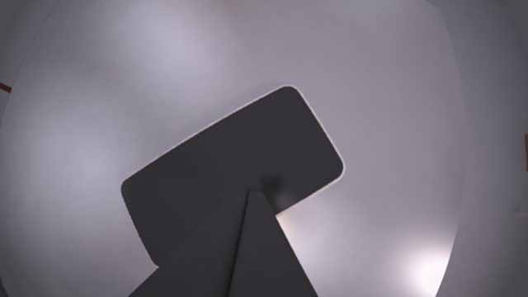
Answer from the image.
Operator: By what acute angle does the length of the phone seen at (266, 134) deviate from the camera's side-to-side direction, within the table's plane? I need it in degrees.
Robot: 29
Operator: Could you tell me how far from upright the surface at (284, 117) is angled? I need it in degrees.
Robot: 90
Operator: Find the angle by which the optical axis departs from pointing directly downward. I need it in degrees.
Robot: 10
